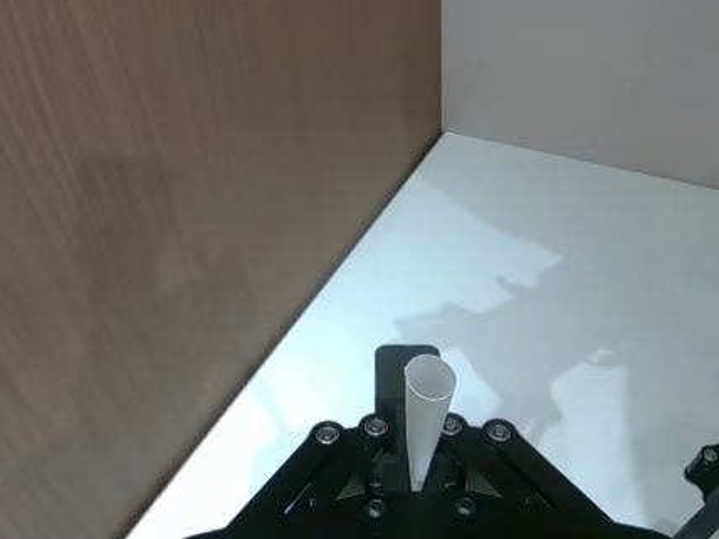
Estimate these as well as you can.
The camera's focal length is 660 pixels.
Find the depth of the spot at pixel (657, 442). Approx. 0.487 m.
is the camera less than 0.41 m away from the spot at pixel (472, 71)
Write 1 for yes and 0 for no. 0
Which is further into the scene, the spot at pixel (414, 425) or the spot at pixel (271, 207)? The spot at pixel (271, 207).
So how far is the straw located at (425, 418) from the spot at pixel (414, 425)? Approx. 0.003 m.
2 m: is the spot at pixel (459, 150) farther than that from the camera? Write 1 for yes and 0 for no. 0
